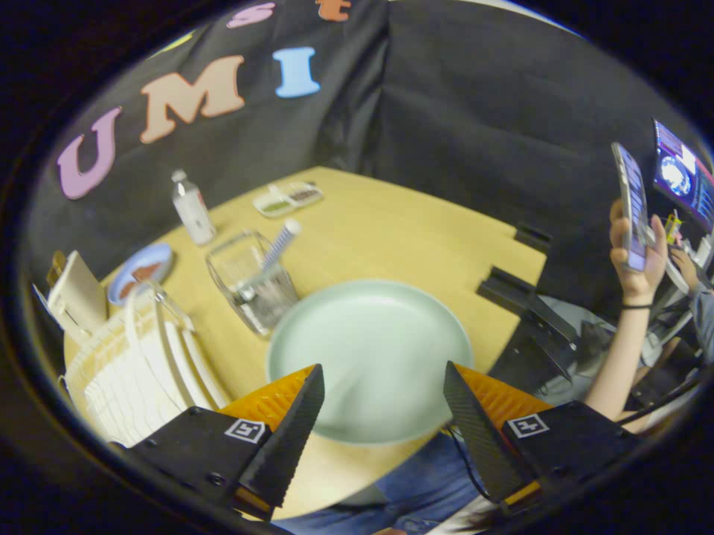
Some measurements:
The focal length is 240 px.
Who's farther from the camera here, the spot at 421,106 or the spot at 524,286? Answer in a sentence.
Between the spot at 524,286 and the spot at 421,106, the one that lies farther from the camera is the spot at 421,106.

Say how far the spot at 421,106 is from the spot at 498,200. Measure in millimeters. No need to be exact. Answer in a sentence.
Measured point to point, the spot at 421,106 and the spot at 498,200 are 615 millimeters apart.

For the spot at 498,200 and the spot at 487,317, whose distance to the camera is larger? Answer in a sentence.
Comparing the spot at 498,200 with the spot at 487,317, the object at greater depth is the spot at 498,200.

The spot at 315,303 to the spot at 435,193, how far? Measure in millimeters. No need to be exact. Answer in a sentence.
The 3D distance between the spot at 315,303 and the spot at 435,193 comes to 1010 millimeters.

